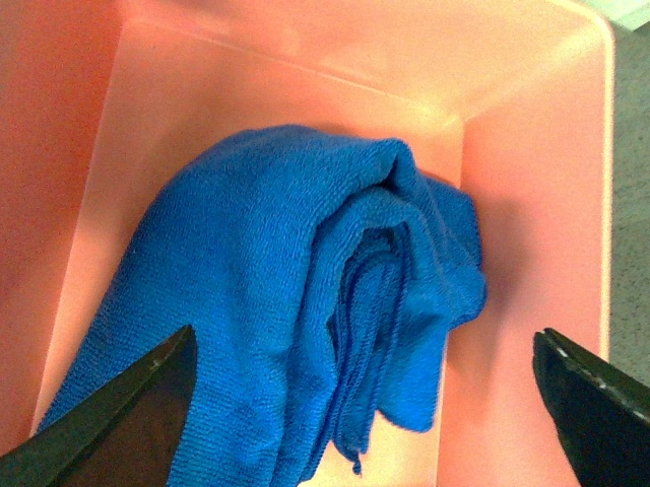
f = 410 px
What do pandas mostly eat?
Bamboo.
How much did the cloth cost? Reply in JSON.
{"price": null, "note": "can't tell from the photo"}
Which is nearer to the camera, would you say: the towel at x=305, y=303 or the surface at x=480, y=435? Tell me briefly.
The towel at x=305, y=303 is closer.
please estimate depth for the surface at x=275, y=418
Tell me briefly.
Depth: 6.6 inches.
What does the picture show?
A crumpled blue cloth lies in an orange container, with dark gripper fingers at the photo's lower edges.
Guess how far the surface at x=519, y=175 is from the lens. Tell me briefly.
It's 8.5 inches away.
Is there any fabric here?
Yes, there is.
The bin at x=528, y=244 is how far from the camera? Tell me briefly.
I'd say 8.1 inches.
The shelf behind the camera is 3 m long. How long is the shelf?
The shelf is 3 m long.
